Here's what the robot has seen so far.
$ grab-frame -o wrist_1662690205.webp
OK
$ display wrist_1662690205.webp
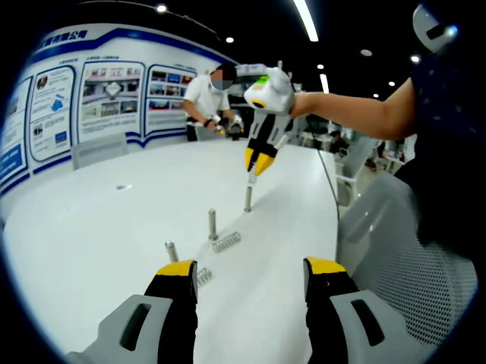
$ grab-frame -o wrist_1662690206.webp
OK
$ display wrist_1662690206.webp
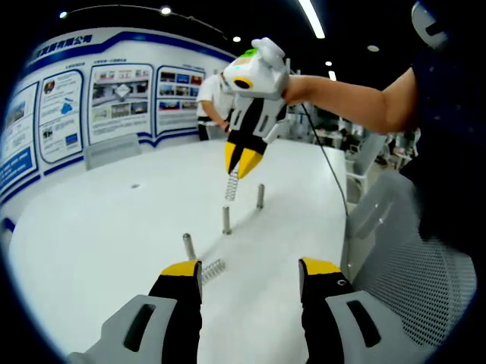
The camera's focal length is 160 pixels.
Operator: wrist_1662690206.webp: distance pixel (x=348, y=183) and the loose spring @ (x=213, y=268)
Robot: approx 118.1 centimeters
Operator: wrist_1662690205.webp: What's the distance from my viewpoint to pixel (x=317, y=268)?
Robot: Close to 8.2 centimeters.
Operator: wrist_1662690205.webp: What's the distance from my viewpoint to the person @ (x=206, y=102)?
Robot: It's 126.1 centimeters away.
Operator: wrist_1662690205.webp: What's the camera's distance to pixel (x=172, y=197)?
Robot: Roughly 38.9 centimeters.
